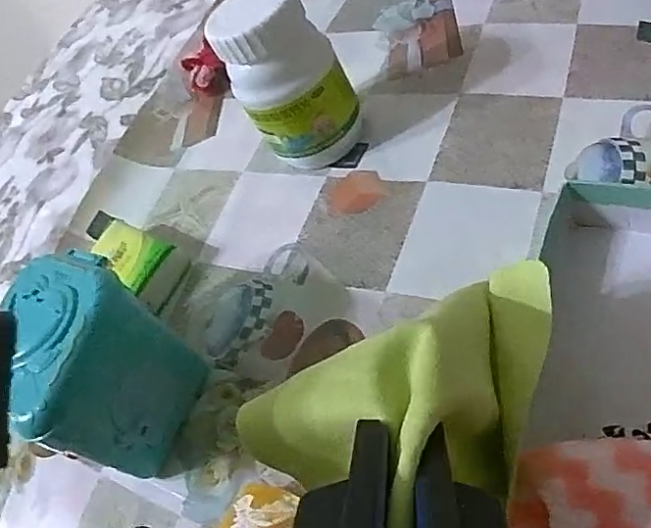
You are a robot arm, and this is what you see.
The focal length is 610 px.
Q: depth of point (x=564, y=525)
A: approximately 5.4 in
Q: What depth does the camera see point (x=533, y=183) at?
A: approximately 11.1 in
Q: What's the camera depth reading for point (x=489, y=205)?
A: approximately 11.3 in
Q: Nearer to camera: point (x=451, y=73), or point (x=182, y=7)?
A: point (x=451, y=73)
